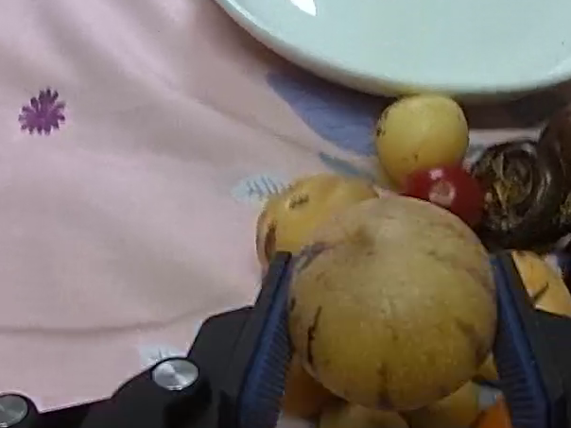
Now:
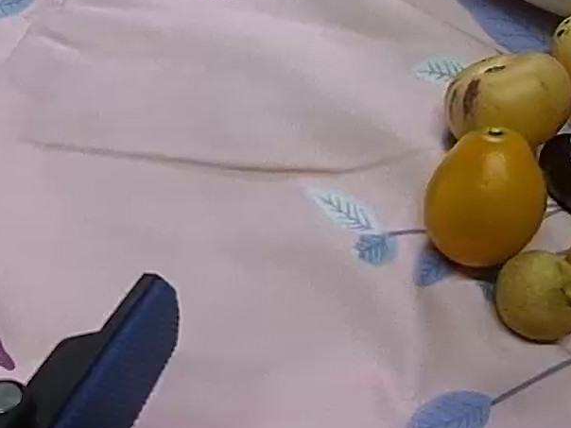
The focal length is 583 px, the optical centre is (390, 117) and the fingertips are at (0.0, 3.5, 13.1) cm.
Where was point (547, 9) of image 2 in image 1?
[373, 93]
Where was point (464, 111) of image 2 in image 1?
[266, 259]
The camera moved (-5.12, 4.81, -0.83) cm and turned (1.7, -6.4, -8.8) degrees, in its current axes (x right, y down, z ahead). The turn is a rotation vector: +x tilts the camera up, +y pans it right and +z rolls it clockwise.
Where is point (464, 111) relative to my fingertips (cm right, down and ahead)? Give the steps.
Match in image 1: (266, 259)
Lens distortion: small
With the camera's turn undone = (266, 259) rotated by (-1.7, 6.4, 8.8) degrees = (311, 259)
Parallax in x = 311 - 464 = -153 px
Pixels from centre = 311 - 390 = -79 px
Depth = (focal length · move right - pixels from centre · move ahead) / parallax = (583 · (-5.12) - (-79) · (-0.83)) / (-153) = (-2984.96 - 65.57) / (-153) = -3050.53 / (-153) = 19.9 cm
Right of the camera = (x - centre x) · depth / focal length = (464 - 390) · 19.9 / 583 = 2.5 cm
Down from the camera = (y - centre y) · depth / focal length = (111 - 117) · 19.9 / 583 = -0.2 cm
Offset = (right, down, depth) - fingertips = (2.5, -0.2, 19.9) - (0.0, 3.5, 13.1) = (2.5, -3.7, 6.8) cm
Between the fingers? no
